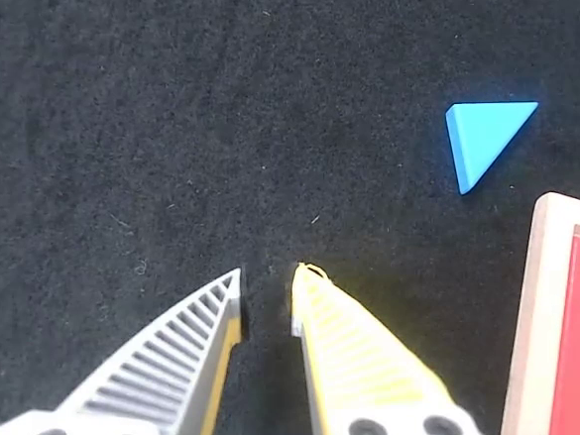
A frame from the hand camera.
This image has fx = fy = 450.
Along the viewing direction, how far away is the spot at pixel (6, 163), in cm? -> 16.1
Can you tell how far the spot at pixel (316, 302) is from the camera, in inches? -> 4.8
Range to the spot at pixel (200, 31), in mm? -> 183
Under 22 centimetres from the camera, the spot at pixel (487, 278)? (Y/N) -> Y
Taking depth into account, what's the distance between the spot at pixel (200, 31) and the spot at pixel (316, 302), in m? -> 0.124
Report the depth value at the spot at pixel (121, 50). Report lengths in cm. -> 17.8
